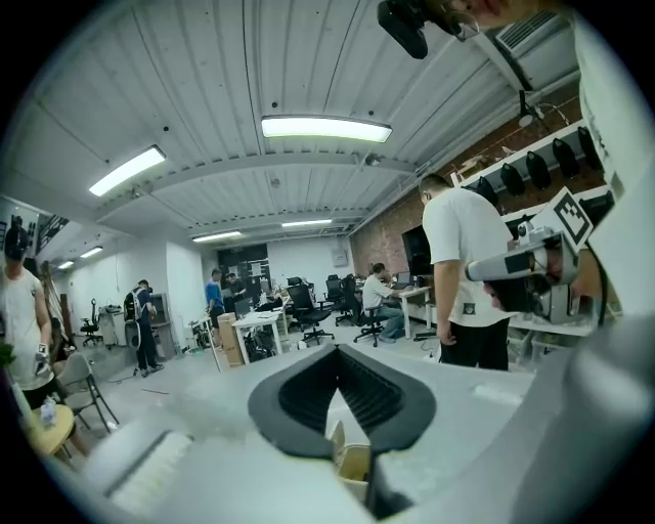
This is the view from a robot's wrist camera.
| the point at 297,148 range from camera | 1.67 metres |
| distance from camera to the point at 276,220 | 3.54 metres |
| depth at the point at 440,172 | 1.82 metres |
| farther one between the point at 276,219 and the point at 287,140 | The point at 276,219 |
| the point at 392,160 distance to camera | 2.08 metres |
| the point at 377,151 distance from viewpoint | 1.90 metres |
